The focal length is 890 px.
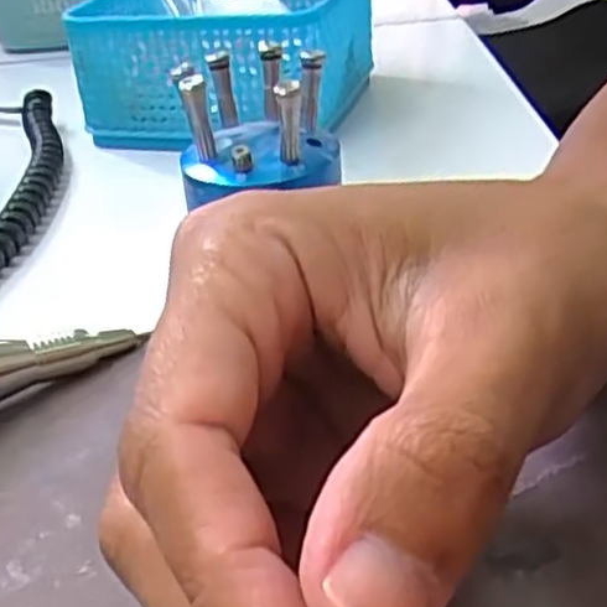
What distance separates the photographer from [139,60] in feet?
1.370

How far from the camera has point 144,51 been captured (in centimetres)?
41.2

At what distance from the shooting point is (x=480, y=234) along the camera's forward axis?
6.04 inches

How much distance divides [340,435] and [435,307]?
4.8cm

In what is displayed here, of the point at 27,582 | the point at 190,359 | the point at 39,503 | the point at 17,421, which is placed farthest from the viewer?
the point at 17,421

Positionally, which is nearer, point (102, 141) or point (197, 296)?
point (197, 296)

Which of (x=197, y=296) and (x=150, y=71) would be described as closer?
(x=197, y=296)

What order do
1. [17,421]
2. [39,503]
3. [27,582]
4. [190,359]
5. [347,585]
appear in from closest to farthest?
[347,585] < [190,359] < [27,582] < [39,503] < [17,421]

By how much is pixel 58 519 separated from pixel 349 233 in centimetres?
11.7

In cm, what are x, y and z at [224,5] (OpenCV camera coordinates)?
(-4.4, -16.7, 50.5)

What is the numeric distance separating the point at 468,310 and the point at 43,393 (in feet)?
0.546

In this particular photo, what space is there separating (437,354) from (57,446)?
0.148 meters

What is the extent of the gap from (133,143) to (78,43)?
5.3 cm

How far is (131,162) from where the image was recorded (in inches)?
17.20

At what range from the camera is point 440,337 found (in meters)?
0.133

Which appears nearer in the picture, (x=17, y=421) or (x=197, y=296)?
(x=197, y=296)

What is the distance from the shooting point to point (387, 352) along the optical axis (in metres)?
0.146

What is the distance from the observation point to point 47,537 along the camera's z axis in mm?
214

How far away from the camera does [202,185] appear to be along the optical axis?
0.316m

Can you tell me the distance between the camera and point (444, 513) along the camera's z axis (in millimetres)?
111

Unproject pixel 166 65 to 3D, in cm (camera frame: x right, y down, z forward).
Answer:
(-6.4, -11.2, 41.9)

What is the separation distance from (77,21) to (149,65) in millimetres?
42

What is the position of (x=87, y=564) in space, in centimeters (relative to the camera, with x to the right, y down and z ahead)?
(-5.1, 6.1, 20.5)
